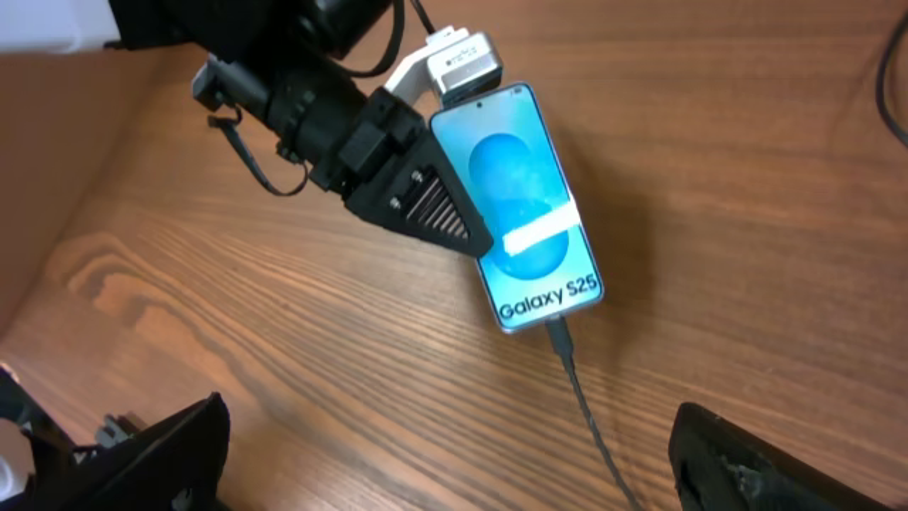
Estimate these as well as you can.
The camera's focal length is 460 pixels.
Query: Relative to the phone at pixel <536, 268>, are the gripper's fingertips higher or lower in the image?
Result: lower
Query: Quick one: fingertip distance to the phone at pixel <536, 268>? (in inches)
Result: 7.4 in
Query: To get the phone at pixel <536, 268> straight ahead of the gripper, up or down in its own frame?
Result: down
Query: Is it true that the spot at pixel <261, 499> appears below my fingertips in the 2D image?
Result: yes
